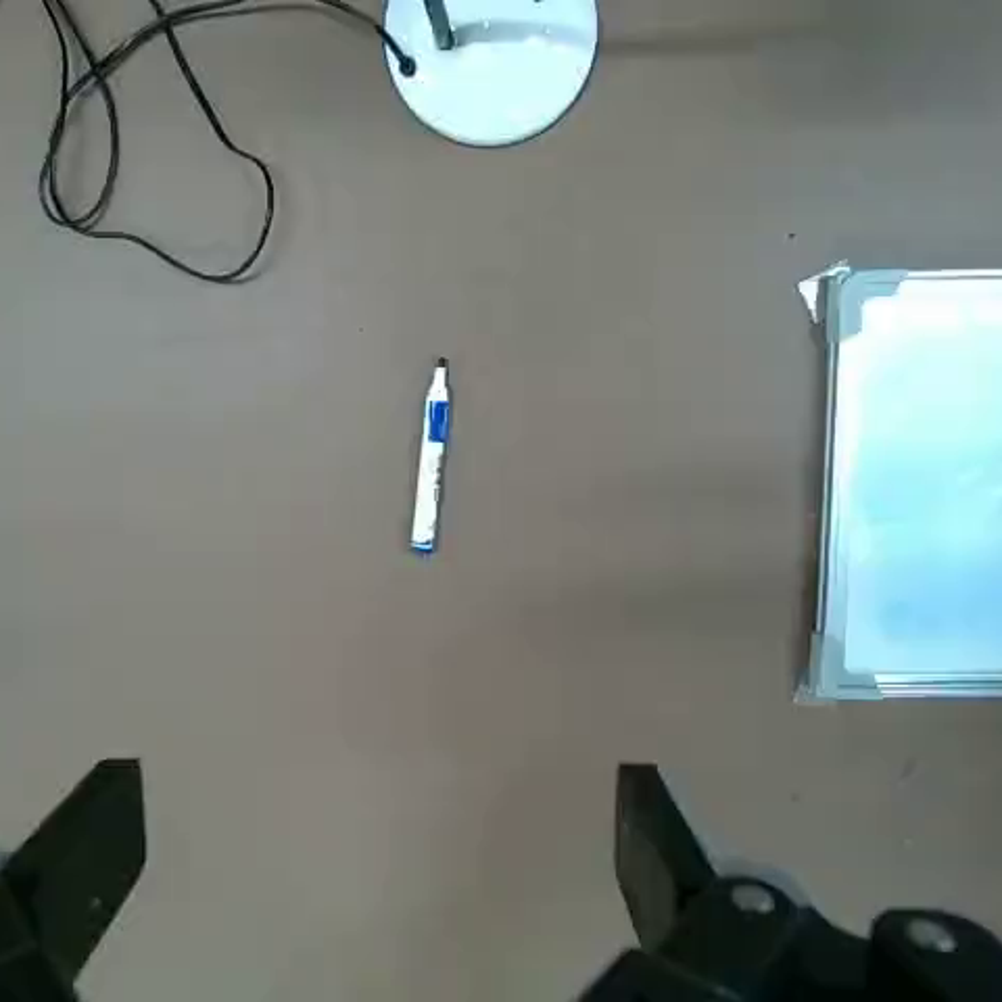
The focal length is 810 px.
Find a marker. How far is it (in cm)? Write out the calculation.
Location: (439, 401)
Edges: (421, 552), (443, 359)
Apparent size = √((443 - 421)² + (552 - 359)²) = 194 px
True size ≈ 13.5 cm
Depth = focal length × true size / apparent size = 810 × 13.5 / 194 = 56.4 cm
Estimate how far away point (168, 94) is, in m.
0.552
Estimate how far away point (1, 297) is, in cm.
57.5
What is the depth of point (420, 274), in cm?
56.0
